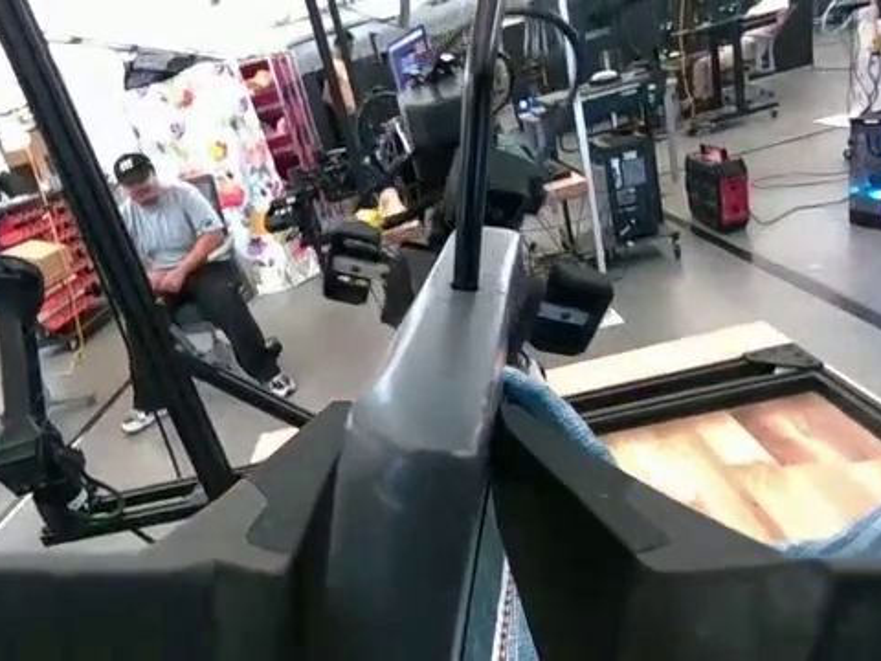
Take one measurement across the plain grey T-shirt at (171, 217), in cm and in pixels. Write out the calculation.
Physical span ≈ 33.2 cm
Endpoints: (161, 194), (187, 252)
Span in pixels = √((187 - 161)² + (252 - 194)²) = 64 px
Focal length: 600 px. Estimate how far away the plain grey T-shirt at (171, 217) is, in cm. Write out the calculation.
Depth = focal length · physical span / span in pixels = 600 · 33.2 / 64 = 311.2 cm
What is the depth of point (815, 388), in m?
0.677
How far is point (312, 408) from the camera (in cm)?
298.2
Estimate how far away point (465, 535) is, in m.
0.076
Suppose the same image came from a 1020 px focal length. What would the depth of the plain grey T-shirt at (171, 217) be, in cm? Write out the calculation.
Depth = focal length · physical span / span in pixels = 1020 · 33.2 / 64 = 529.1 cm
